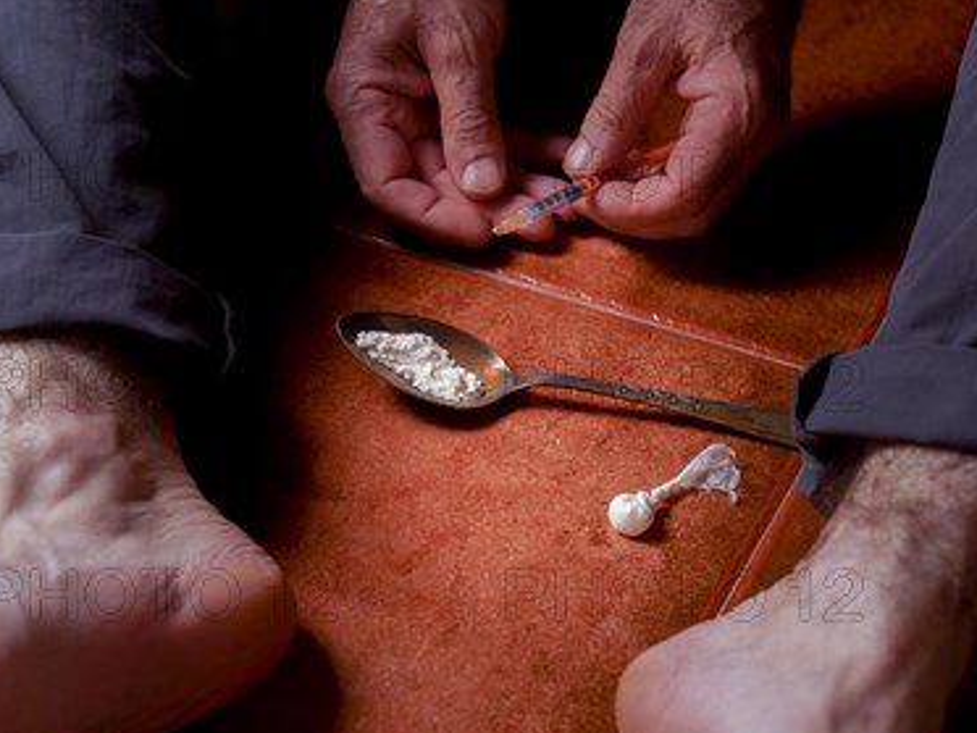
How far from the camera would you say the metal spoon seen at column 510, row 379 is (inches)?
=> 36 in or so.
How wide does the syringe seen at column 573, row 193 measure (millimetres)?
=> That'd be about 8 mm.
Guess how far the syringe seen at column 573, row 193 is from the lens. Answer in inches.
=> About 39 in from the camera.
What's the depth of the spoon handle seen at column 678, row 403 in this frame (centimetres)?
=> 92 cm or so.
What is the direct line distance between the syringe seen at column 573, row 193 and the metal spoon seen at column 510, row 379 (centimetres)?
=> Around 10 cm.
